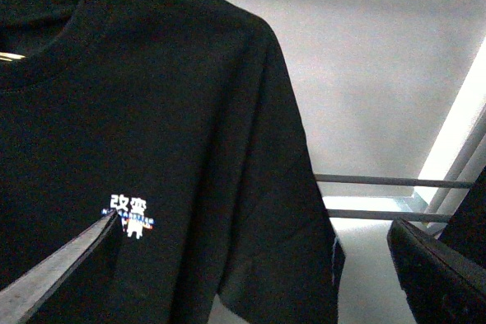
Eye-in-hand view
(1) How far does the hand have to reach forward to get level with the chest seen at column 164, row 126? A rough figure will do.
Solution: 0.16 metres
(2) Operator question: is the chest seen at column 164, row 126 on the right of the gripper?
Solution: no
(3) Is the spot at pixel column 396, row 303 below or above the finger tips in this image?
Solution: below
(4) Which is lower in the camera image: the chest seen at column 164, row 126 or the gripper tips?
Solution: the gripper tips
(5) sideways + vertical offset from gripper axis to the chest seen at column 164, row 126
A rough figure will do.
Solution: 0.05 metres to the left and 0.04 metres down
